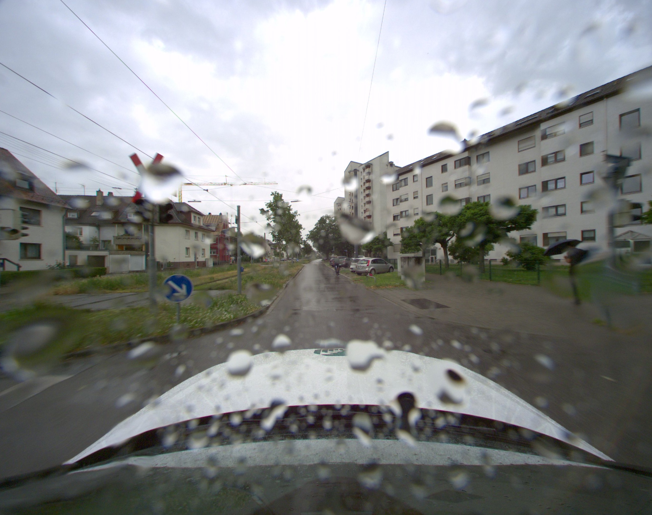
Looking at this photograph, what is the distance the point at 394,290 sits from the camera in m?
10.8

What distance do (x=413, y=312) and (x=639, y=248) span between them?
1090 inches

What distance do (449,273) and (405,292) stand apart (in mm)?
8629

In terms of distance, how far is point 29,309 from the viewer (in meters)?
6.27

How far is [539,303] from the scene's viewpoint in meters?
7.26

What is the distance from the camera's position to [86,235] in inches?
1318

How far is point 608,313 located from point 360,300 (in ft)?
19.7

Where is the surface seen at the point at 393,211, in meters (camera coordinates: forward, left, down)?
(44.97, -11.53, -8.10)

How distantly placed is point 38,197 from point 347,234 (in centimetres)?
6266

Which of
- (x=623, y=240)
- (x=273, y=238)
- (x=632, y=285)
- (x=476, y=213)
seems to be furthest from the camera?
(x=623, y=240)

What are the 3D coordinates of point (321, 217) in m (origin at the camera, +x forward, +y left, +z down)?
(78.34, 2.88, -12.33)

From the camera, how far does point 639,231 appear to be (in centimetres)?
2004

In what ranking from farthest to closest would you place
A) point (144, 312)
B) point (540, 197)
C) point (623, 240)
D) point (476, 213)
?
point (540, 197) → point (623, 240) → point (476, 213) → point (144, 312)

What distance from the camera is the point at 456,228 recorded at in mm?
16483

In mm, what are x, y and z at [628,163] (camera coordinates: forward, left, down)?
(5729, -7006, -2146)

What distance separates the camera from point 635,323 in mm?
5517

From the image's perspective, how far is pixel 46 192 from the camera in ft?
71.0

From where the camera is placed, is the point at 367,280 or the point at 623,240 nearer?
the point at 367,280

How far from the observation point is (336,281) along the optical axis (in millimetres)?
20478

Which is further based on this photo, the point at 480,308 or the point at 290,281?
the point at 290,281

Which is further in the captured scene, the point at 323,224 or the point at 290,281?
the point at 323,224

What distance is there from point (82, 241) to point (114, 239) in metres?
3.94

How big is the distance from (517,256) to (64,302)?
24.6m
